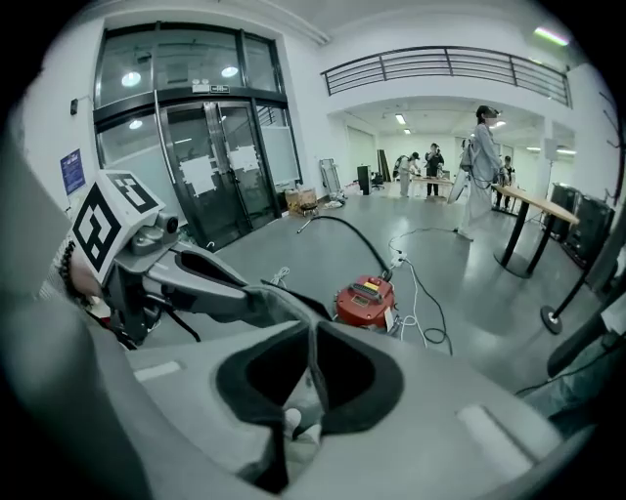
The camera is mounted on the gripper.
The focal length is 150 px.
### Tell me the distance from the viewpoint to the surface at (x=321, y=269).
56.7in

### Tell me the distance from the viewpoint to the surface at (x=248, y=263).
68.7in

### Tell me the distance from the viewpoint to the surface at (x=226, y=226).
91.3in

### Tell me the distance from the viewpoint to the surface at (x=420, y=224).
77.3in

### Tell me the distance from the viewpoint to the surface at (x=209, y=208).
80.2in

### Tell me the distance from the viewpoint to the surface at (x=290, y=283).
52.1in

